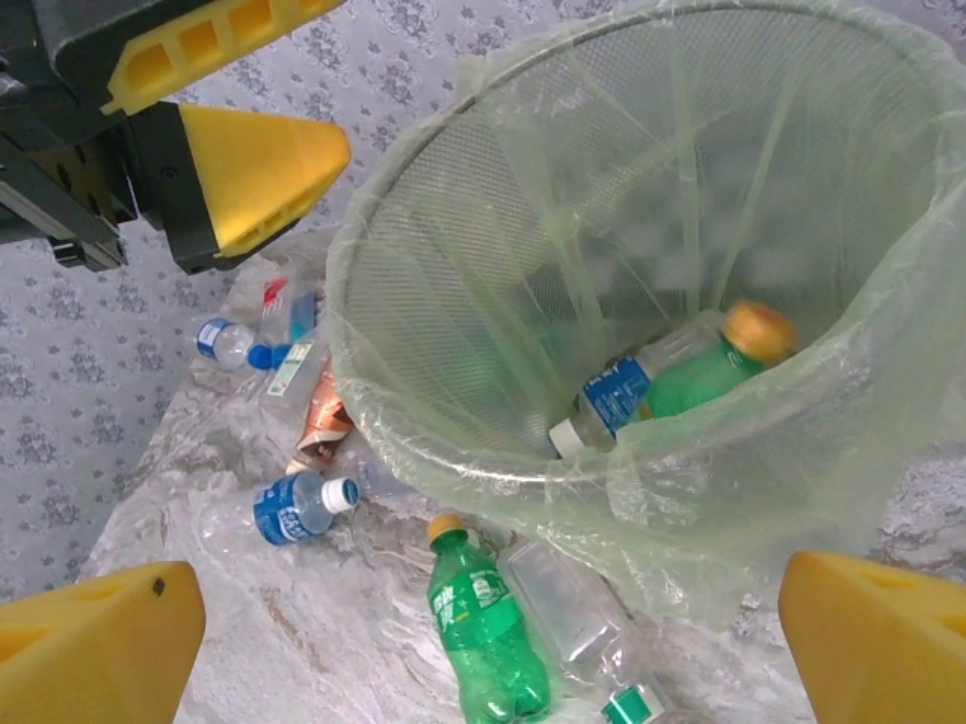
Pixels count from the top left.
If a bug swapped left and right in a detector, which object would it wrongly call the right one, the orange cap at (x=444, y=524) or the blue label at (x=615, y=392)? -> the orange cap
To crop away whatever lies beyond the blue label at (x=615, y=392), on the side opposite the orange cap at (x=444, y=524), which edge of the image would you trim, left or right? -> right
After rotating the image 180 degrees, would the blue label at (x=615, y=392) be shown higher than the orange cap at (x=444, y=524)? -> no
